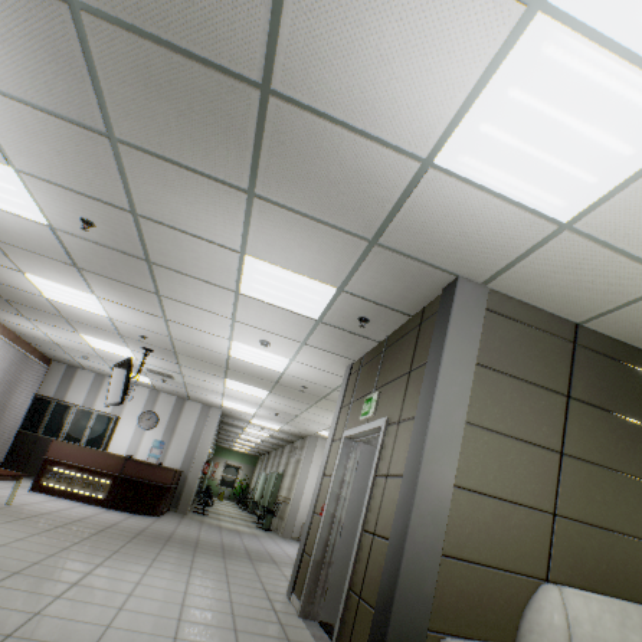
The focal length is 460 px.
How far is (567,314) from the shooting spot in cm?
388

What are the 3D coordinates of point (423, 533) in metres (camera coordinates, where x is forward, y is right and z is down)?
(3.08, 0.74, 1.52)

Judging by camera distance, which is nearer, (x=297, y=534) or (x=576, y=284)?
(x=576, y=284)

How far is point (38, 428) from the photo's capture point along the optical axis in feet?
42.7

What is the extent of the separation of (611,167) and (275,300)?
363 centimetres

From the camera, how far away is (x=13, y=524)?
6.26 meters

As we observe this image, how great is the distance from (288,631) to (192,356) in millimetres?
5725

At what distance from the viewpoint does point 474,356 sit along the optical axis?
11.9 feet

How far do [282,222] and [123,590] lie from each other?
3805 millimetres

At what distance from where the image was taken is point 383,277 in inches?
166

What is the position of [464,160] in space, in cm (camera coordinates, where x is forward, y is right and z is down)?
(274, 84, -91)

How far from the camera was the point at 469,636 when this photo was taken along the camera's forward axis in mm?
2942

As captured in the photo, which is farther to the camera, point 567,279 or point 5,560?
point 5,560

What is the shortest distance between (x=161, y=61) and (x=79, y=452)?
9.94m

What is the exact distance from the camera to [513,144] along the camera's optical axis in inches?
99.9

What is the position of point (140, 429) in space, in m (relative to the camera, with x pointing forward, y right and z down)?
(14.04, -5.39, 3.35)

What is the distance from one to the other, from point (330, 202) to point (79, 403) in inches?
516

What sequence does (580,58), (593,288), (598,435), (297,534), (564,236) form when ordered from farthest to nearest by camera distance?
(297,534)
(598,435)
(593,288)
(564,236)
(580,58)

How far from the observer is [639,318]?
3627 mm

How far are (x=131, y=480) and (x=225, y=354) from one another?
4.61 m

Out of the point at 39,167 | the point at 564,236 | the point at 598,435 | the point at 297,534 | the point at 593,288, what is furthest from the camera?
the point at 297,534

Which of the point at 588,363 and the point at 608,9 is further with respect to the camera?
the point at 588,363

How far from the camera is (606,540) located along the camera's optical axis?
340 cm
